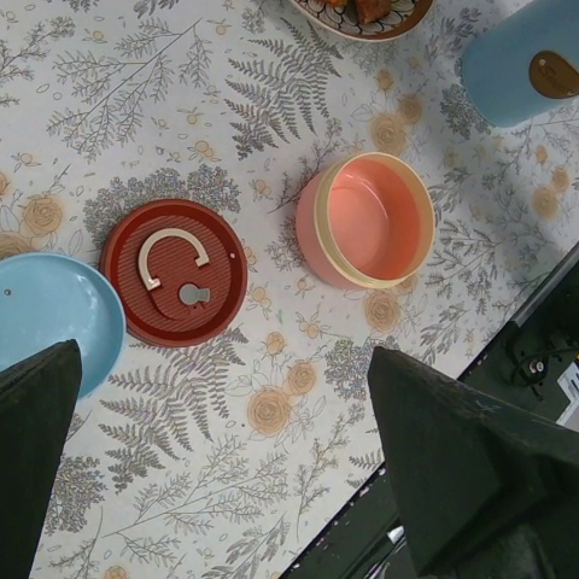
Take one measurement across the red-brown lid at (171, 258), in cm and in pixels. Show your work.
Physical span: about 11.1 cm
Opposite edges: (147, 205), (208, 338)
Apparent span = sqrt((208 - 147)^2 + (338 - 205)^2) = 146 px
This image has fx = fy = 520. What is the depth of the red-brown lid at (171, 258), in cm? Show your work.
Distance from the camera = focal length * physical span / apparent span = 520 * 11.1 / 146 = 39.5 cm
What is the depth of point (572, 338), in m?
0.550
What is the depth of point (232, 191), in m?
0.440
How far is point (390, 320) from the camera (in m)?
0.491
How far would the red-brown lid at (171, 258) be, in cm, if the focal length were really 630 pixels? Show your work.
Distance from the camera = focal length * physical span / apparent span = 630 * 11.1 / 146 = 47.9 cm
